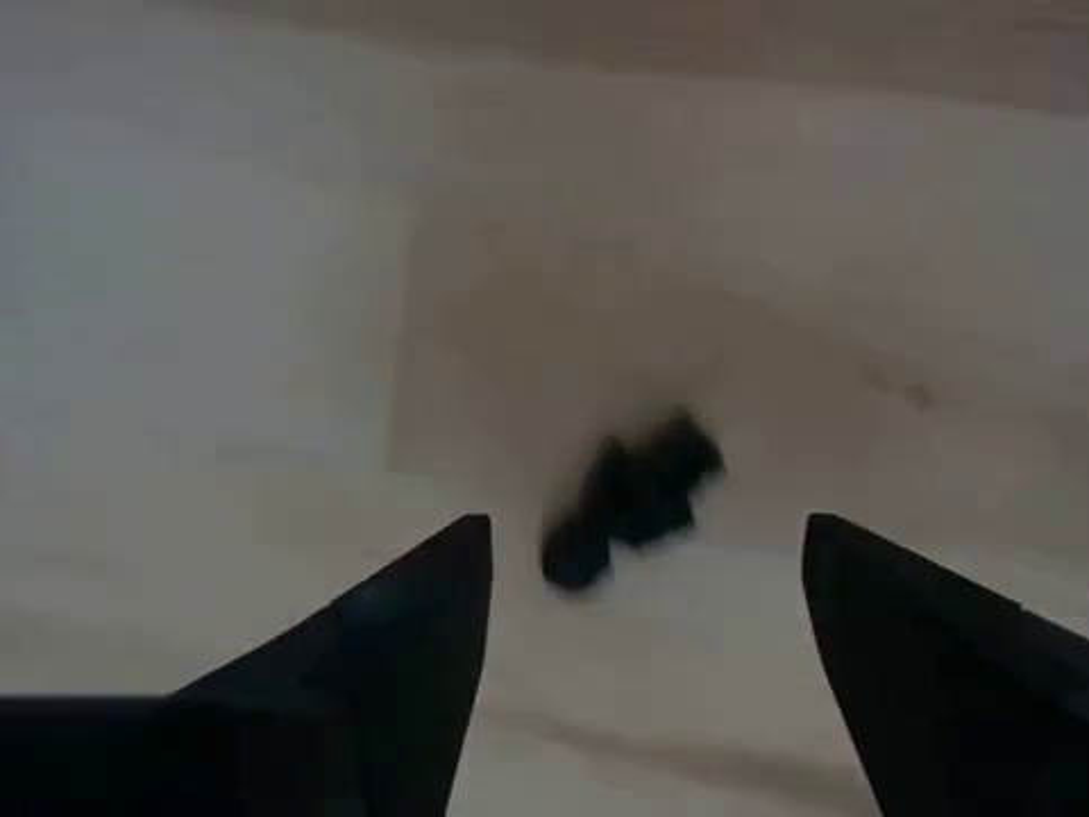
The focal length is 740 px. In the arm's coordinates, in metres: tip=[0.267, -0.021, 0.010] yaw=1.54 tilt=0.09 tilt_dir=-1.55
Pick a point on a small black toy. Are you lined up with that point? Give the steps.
Small black toy: pixel (647, 477)
Spot straight below the gripper: (649, 486)
Error right in the image: about 0.000 m
Error up in the image: about 0.002 m
Image right, in the arm's axes = (cos(yaw), sin(yaw)) = (cos(1.54), sin(1.54)) = (0.031, 1.000)
Image up, in the arm's axes = (-sin(yaw), cos(yaw)) = (-1.000, 0.031)
Move = error right * image right + error up * image up = 0.000 * (0.031, 1.000) + 0.002 * (-1.000, 0.031) = (-0.002, 0.000) m
Goal = tip + move = (0.267, -0.021) + (-0.002, 0.000) = (0.265, -0.021) m
Distance to move = sqrt((-0.002)^2 + 0.000^2) = 0.002 m
Lined up (within 0.02 m)? 0.002 < 0.02, so yes
